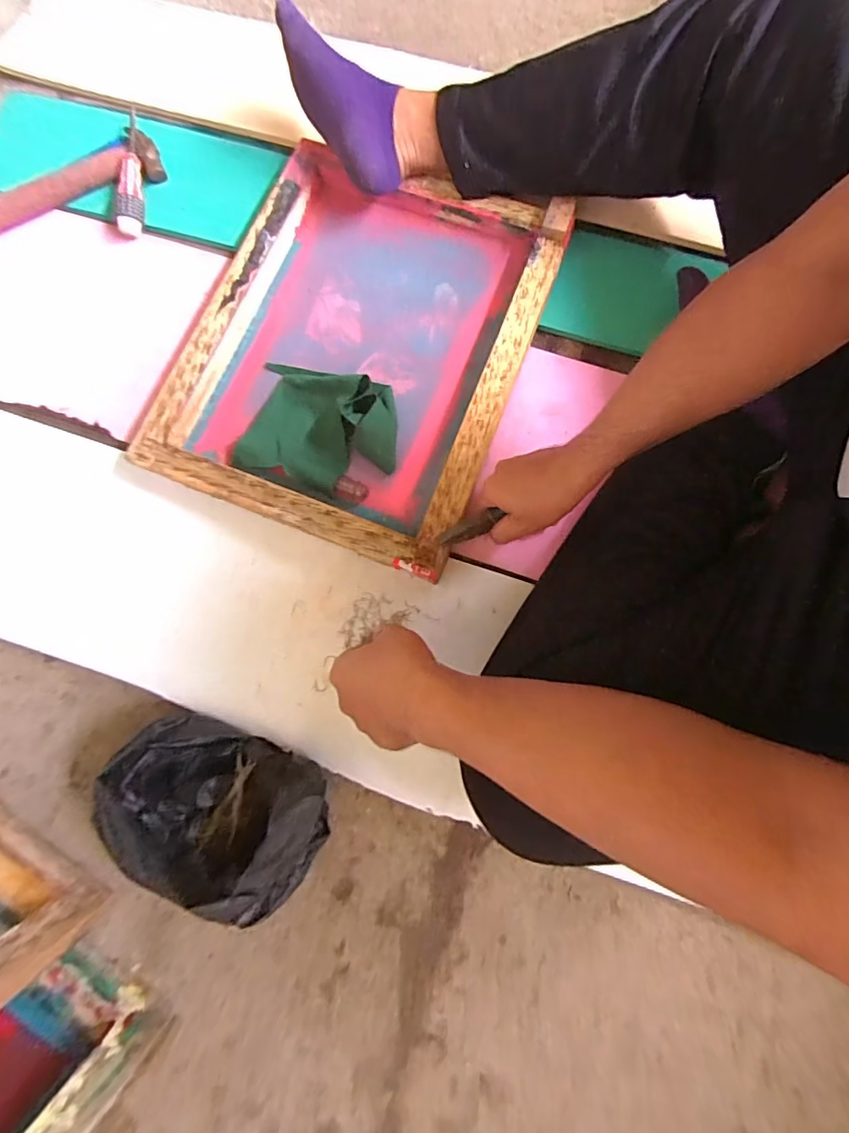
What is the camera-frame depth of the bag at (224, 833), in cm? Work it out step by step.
Edges: (106, 765), (310, 867)
True span across the view ≈ 20.8 cm
Apparent span = √((310 − 106)² + (867 − 765)²) = 228 px
Focal length ≈ 500 px
Depth = focal length × true span / apparent span = 500 × 20.8 / 228 = 45.6 cm
